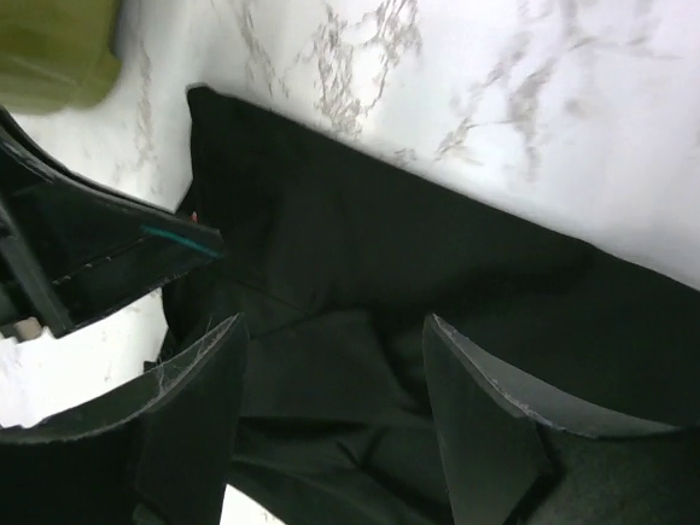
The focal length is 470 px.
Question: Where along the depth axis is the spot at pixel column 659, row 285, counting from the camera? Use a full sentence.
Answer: The spot at pixel column 659, row 285 appears at a camera distance of 0.194 meters.

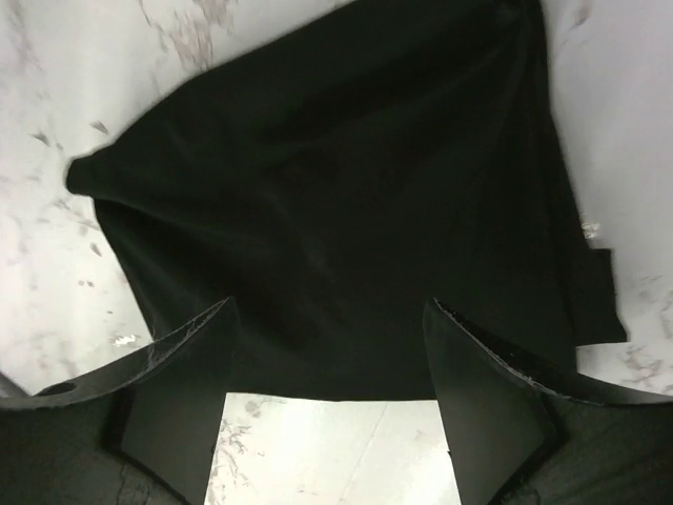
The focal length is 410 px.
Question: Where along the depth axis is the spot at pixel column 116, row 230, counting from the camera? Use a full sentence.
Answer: The spot at pixel column 116, row 230 appears at a camera distance of 0.234 meters.

